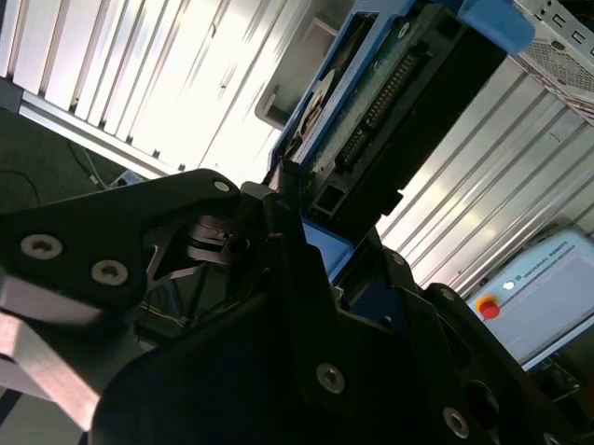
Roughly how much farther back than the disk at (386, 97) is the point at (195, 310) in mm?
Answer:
Around 1326 mm.
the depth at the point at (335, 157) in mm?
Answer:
Around 133 mm.
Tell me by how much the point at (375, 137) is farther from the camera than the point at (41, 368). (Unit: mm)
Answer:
Around 56 mm.
